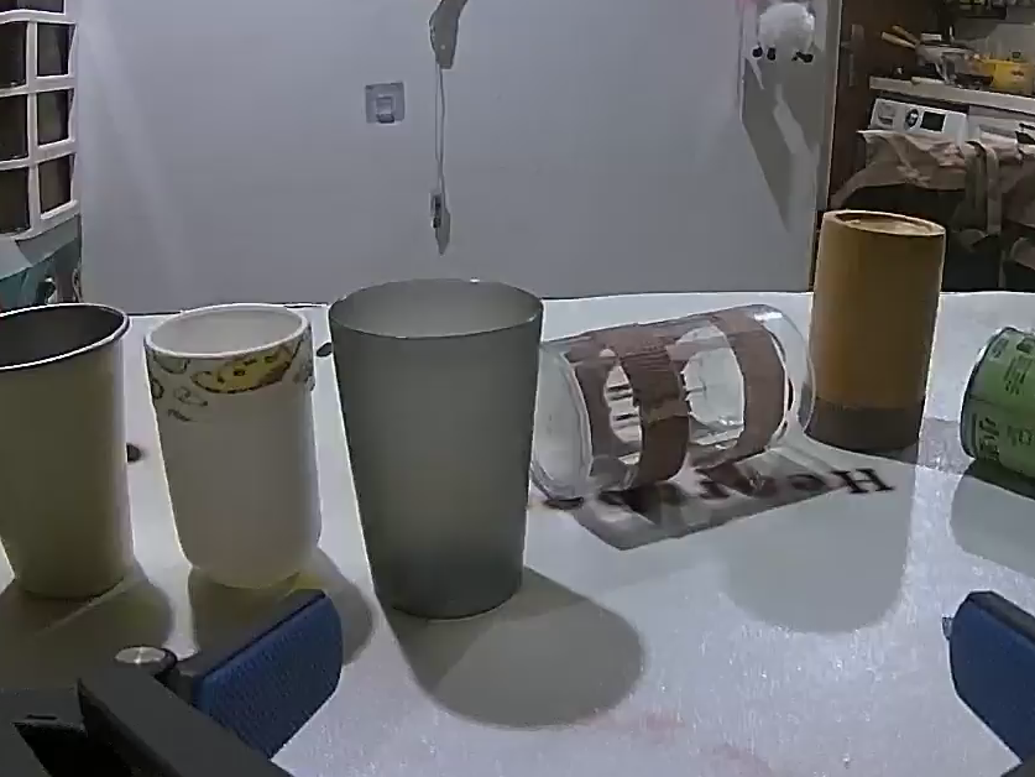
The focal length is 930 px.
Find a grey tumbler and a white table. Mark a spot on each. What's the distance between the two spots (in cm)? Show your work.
Grey tumbler: pixel (442, 441), depth ≈ 30.6 cm
White table: pixel (773, 719), depth ≈ 28.8 cm
Difference in the image plane ≈ 14.3 cm
Depth difference = 30.6 - 28.8 = 1.8 cm
Straight-line distance = √(difference in the image plane² + depth difference²) = √(14.3² + 1.8²) = 14.4 cm
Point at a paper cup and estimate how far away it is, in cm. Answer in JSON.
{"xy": [238, 441], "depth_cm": 30.5}
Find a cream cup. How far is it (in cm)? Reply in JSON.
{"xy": [50, 447], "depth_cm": 28.6}
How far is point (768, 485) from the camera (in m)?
0.449
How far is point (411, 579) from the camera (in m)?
0.326
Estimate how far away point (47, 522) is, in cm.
29.8
